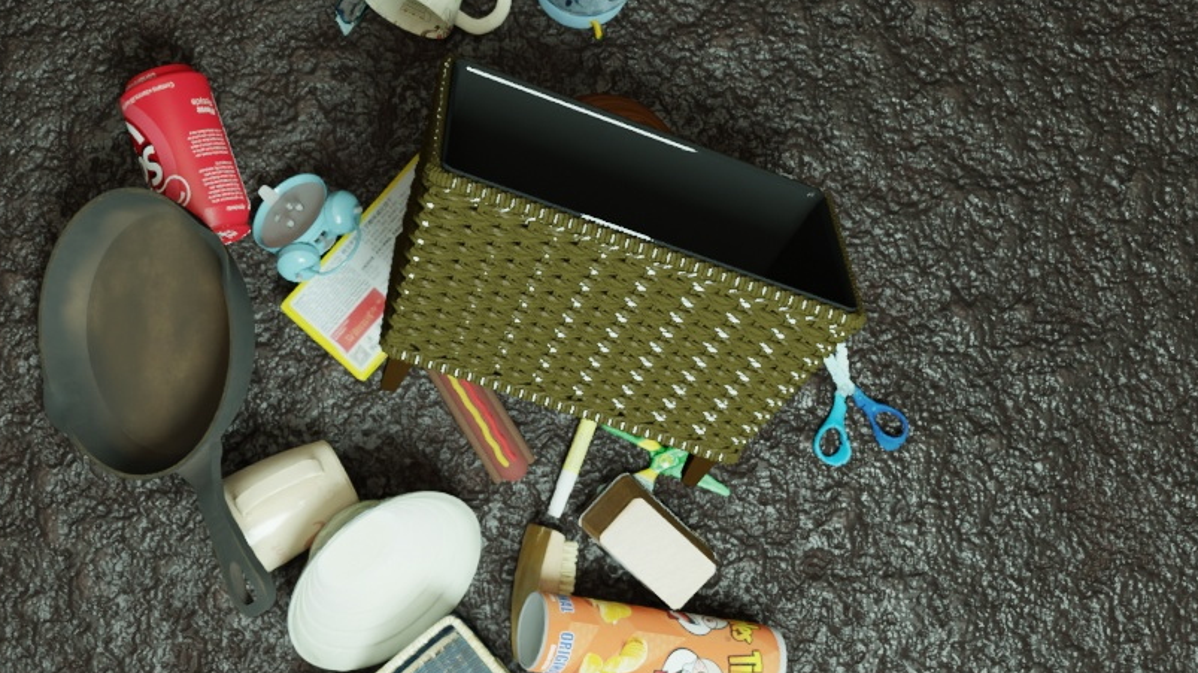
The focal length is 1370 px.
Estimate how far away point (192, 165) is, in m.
1.089
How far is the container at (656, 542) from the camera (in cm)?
112.4
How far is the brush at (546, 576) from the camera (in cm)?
113.6
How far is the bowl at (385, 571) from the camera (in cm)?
110.7
